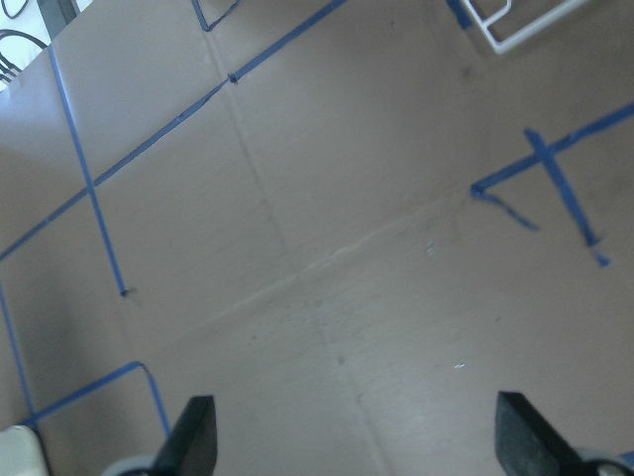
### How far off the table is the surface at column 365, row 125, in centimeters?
0.0 centimetres

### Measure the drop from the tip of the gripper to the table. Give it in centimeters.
26.8 centimetres

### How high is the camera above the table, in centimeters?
41.9 centimetres

